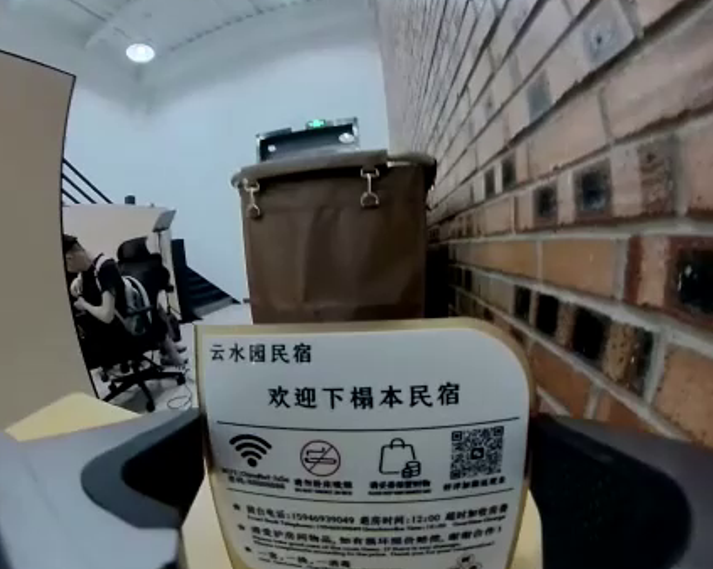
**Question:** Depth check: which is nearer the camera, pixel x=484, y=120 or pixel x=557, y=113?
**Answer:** Should be pixel x=557, y=113.

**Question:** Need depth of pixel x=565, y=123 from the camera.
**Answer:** About 17.4 centimeters.

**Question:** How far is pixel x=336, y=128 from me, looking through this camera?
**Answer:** Looks like 438.5 centimeters.

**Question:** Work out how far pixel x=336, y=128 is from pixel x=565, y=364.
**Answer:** It comes to 519.9 centimeters.

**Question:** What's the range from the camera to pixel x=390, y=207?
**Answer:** 43.0 centimeters or so.

